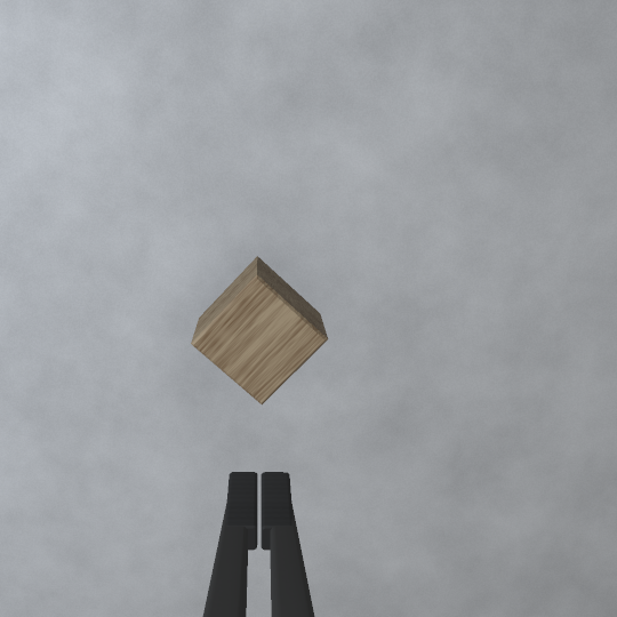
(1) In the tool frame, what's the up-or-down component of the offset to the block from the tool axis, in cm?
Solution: Up: 0.5 centimeters
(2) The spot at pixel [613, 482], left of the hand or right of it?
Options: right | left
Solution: right
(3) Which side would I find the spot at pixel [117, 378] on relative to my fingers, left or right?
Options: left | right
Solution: left
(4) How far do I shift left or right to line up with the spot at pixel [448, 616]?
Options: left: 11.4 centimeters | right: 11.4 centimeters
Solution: right: 11.4 centimeters
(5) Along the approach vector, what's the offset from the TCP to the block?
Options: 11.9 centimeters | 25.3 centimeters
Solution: 11.9 centimeters
